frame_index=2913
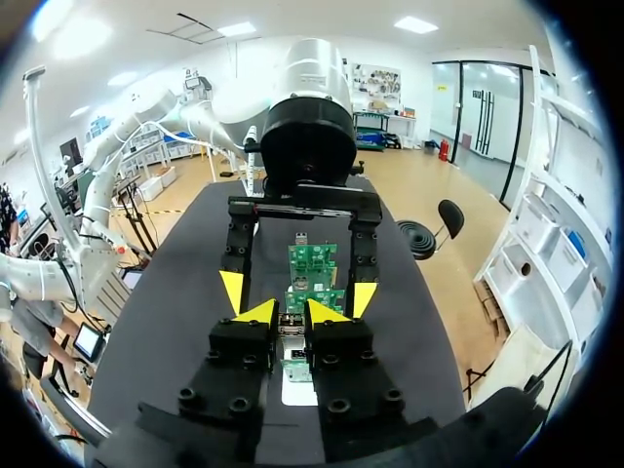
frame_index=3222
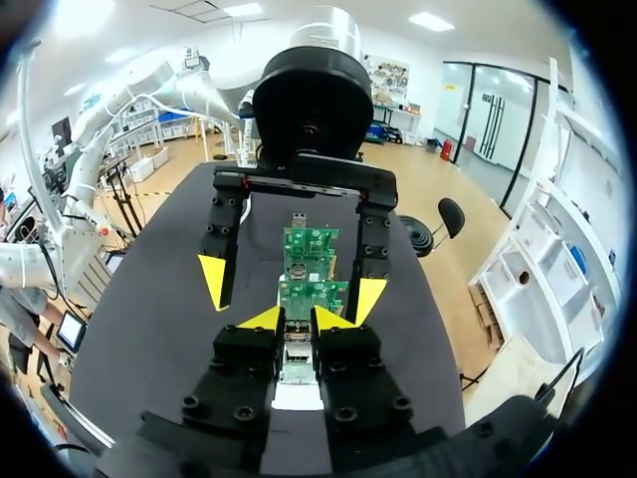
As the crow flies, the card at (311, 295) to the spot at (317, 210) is 0.35 m.
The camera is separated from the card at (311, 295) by 0.20 m.
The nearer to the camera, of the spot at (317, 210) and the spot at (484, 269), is the spot at (317, 210).
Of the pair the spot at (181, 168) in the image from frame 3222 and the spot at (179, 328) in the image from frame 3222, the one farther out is the spot at (181, 168) in the image from frame 3222.
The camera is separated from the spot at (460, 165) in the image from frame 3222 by 3.23 m.
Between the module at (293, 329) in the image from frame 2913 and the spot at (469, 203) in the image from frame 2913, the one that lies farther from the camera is the spot at (469, 203) in the image from frame 2913.
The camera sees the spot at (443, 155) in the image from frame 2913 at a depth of 3.19 m.
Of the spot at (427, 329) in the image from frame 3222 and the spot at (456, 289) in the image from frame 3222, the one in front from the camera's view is the spot at (427, 329) in the image from frame 3222.
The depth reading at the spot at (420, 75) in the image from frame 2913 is 2.80 m.
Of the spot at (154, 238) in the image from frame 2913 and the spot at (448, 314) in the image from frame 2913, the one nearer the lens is the spot at (448, 314) in the image from frame 2913.
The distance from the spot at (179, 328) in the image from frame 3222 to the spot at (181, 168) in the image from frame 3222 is 2.90 m.
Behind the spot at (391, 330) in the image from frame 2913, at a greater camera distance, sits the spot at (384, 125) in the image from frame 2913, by 3.04 m.
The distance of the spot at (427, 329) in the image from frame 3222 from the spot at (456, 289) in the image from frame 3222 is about 1.26 m.
